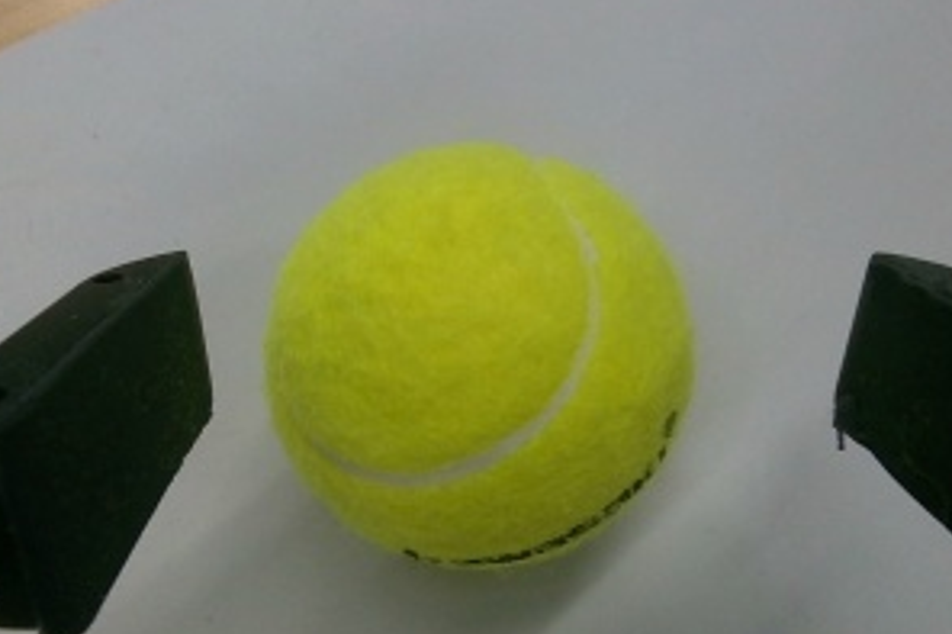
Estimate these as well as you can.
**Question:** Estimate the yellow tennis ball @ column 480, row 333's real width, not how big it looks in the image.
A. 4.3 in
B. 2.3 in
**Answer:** B

